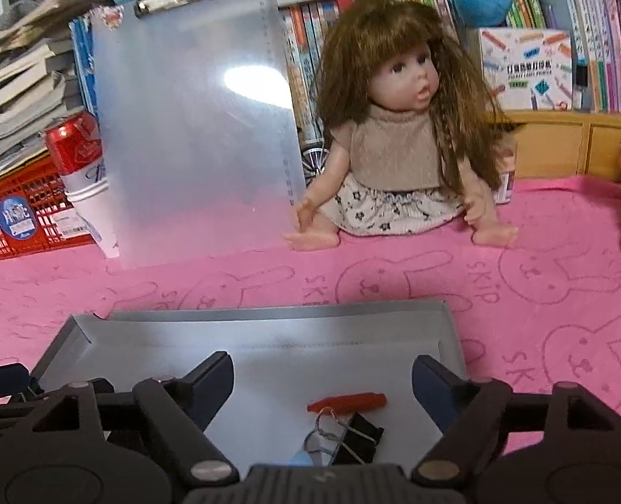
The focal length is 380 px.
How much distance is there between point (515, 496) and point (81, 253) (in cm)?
55.0

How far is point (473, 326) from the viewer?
255 mm

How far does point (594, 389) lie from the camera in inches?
7.30

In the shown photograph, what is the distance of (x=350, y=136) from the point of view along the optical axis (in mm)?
362

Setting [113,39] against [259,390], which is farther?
[113,39]

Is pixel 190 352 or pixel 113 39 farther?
pixel 113 39

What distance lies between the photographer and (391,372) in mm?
230

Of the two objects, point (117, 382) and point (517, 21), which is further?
point (517, 21)

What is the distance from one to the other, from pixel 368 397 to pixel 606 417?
0.161 m

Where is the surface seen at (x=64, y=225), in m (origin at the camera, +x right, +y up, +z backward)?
(-0.359, 0.042, -0.486)

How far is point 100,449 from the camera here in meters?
0.055

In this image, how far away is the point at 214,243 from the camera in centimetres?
40.3

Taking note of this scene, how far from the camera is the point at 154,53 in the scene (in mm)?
372

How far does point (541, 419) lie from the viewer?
0.247 ft

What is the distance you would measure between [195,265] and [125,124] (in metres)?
0.181

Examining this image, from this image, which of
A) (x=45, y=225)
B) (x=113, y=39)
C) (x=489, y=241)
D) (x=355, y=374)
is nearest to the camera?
(x=355, y=374)

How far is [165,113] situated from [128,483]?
40.9 centimetres

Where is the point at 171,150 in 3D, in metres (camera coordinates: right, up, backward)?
(-0.151, 0.111, -0.396)

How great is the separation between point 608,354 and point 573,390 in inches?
7.51

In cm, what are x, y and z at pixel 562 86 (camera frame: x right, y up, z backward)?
(29.0, 19.6, -35.4)

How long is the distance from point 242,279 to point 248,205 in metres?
0.088

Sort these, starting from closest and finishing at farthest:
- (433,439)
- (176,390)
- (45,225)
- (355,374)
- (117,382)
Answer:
(176,390)
(433,439)
(355,374)
(117,382)
(45,225)

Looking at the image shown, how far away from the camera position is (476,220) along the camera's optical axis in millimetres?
332
